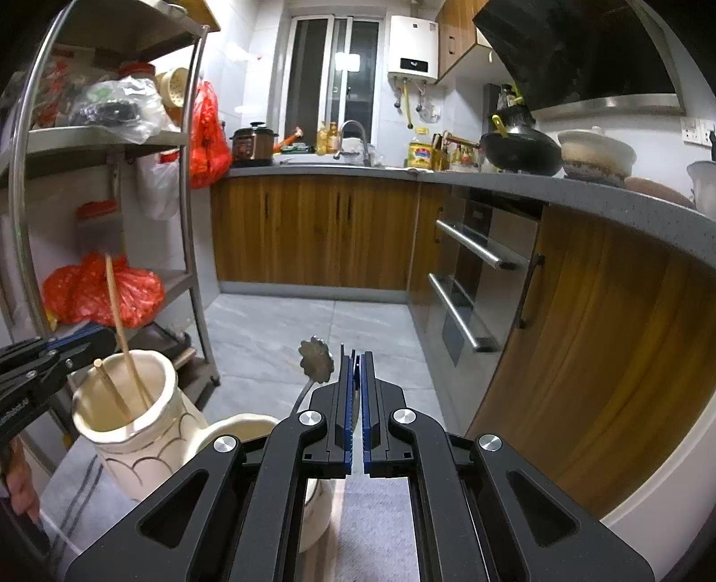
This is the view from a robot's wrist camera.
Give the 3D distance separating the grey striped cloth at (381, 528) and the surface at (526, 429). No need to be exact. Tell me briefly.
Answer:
Straight line: 38 centimeters.
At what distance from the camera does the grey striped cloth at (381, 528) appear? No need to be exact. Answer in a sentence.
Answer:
Its depth is about 16 centimeters.
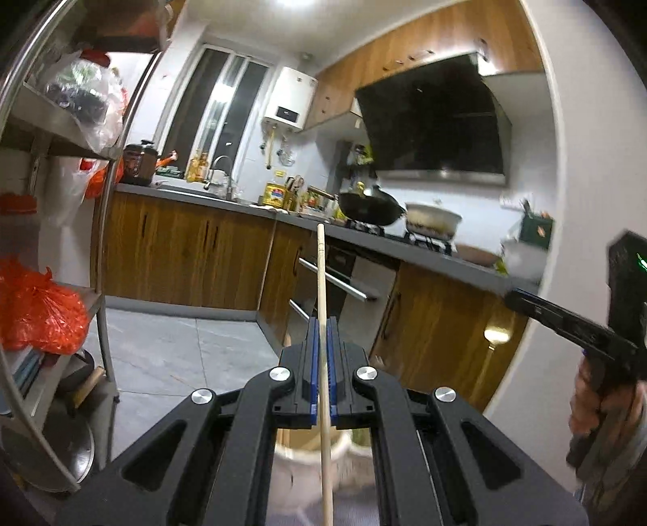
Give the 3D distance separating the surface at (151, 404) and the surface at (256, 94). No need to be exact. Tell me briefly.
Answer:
Straight line: 242 centimeters.
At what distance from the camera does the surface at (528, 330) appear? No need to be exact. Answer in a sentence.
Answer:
Its depth is about 30 centimeters.
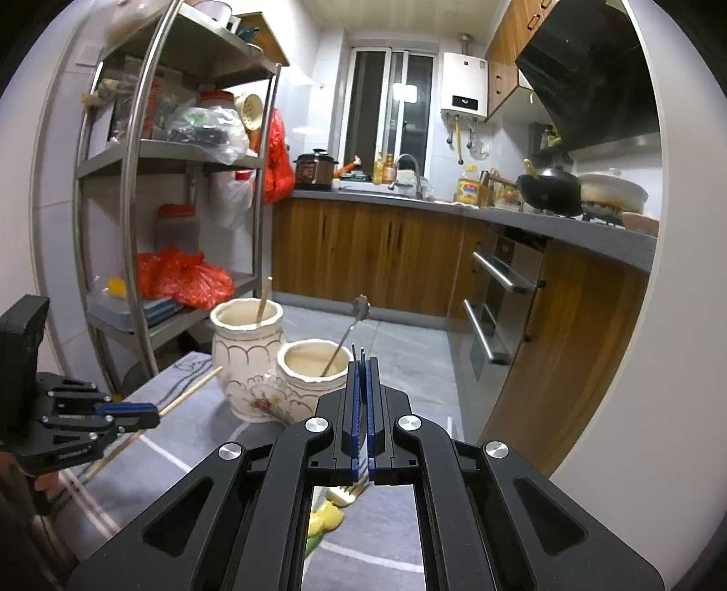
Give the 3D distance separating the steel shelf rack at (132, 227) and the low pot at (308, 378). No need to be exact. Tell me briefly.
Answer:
Straight line: 50 centimeters.
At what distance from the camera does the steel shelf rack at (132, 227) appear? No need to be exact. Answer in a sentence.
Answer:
Its depth is about 41 centimeters.
